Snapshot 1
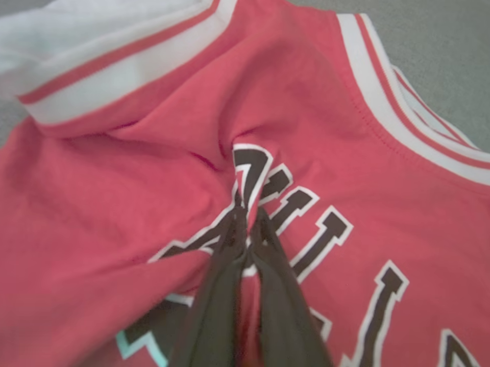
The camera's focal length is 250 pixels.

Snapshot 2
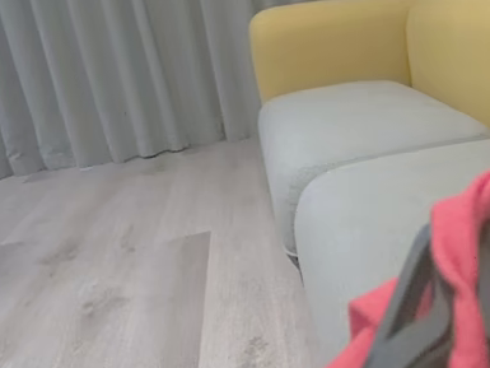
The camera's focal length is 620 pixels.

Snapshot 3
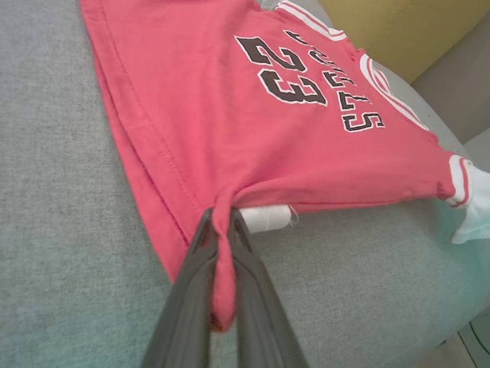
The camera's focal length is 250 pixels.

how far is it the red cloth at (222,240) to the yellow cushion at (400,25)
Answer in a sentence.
I'd say 0.832 meters.
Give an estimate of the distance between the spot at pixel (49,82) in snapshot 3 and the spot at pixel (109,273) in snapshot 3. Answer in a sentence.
I'd say 0.114 meters.
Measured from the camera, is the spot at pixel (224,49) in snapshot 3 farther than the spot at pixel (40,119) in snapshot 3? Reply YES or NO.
YES
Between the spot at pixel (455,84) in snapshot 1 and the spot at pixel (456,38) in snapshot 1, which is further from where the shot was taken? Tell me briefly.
Probably the spot at pixel (456,38) in snapshot 1.
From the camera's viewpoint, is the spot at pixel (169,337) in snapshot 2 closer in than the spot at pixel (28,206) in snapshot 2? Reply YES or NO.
YES
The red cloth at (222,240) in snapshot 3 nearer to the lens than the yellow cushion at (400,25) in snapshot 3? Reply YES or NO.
YES
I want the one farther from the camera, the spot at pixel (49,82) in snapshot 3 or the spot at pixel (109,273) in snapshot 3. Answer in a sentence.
It's the spot at pixel (49,82) in snapshot 3.
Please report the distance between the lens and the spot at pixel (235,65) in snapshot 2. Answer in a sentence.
Its depth is about 3.390 meters.
